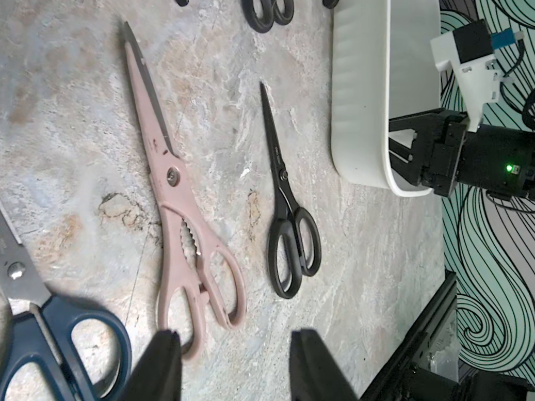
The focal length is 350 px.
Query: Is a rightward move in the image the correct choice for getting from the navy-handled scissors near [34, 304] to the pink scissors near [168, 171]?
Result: Yes
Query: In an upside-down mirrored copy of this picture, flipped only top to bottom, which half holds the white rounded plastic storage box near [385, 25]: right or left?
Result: Right
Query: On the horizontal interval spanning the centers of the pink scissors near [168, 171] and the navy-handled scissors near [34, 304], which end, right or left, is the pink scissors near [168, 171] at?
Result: Right
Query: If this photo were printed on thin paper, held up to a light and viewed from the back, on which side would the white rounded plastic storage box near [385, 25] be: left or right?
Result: Left
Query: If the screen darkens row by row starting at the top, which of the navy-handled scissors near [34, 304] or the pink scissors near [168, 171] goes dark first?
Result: The pink scissors
